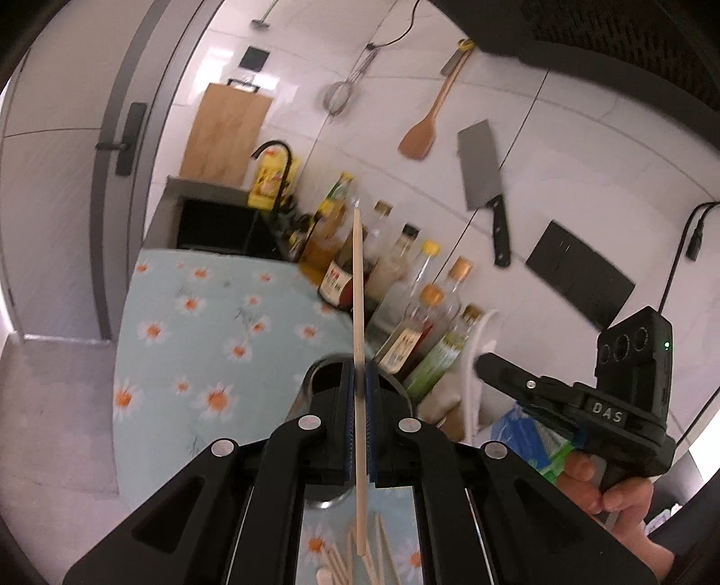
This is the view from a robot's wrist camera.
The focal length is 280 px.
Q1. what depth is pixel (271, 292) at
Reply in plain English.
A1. The camera is 0.579 metres from pixel (271, 292).

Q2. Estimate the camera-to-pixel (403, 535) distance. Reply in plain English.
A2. Maybe 0.260 metres.

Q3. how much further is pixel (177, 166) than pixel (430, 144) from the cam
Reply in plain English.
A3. 0.222 metres farther.

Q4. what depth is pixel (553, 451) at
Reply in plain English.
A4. I'd say 0.293 metres.

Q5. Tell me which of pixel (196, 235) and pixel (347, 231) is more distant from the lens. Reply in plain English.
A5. Pixel (196, 235) sits farther back.

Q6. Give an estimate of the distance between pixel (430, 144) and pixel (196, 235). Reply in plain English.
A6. roughly 0.844 metres

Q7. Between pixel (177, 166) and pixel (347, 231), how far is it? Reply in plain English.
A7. 0.727 metres

